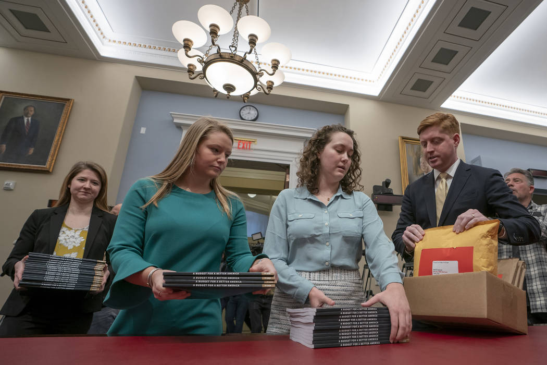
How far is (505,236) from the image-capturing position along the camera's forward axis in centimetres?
121

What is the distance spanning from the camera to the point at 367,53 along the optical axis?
14.9ft

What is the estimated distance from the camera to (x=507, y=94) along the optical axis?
5273 mm

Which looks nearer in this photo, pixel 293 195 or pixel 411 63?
pixel 293 195

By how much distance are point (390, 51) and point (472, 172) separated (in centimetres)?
355

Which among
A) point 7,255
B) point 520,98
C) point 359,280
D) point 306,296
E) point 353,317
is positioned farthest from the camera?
point 520,98

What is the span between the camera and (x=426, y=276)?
0.98 m

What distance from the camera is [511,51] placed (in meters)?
4.41

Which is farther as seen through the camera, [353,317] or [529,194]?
[529,194]

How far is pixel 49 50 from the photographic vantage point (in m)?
4.33

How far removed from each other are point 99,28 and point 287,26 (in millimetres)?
2694

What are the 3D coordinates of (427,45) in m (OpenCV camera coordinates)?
(2.01, -1.78, 3.86)

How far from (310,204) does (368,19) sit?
373cm

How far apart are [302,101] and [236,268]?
14.1 ft

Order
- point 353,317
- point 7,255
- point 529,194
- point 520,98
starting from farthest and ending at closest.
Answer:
point 520,98 > point 7,255 > point 529,194 > point 353,317

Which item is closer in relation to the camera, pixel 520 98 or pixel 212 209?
pixel 212 209

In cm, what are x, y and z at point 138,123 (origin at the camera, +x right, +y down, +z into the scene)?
(-216, -95, 475)

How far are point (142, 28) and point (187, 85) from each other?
3.21 feet

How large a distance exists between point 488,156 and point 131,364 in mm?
6695

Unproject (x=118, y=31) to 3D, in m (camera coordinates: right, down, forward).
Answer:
(-2.31, -2.25, 4.42)

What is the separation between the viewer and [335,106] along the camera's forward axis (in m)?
5.03

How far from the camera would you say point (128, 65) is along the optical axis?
4598 millimetres

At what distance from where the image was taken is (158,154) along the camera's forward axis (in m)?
4.64
